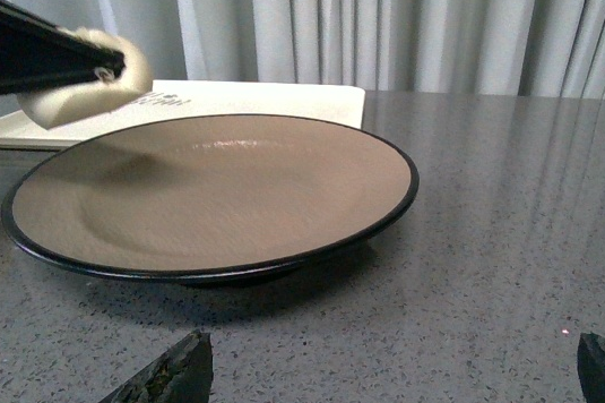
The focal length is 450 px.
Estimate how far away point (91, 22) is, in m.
0.696
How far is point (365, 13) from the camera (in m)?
0.627
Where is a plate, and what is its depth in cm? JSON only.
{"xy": [198, 199], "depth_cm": 28.9}
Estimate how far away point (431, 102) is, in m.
0.621
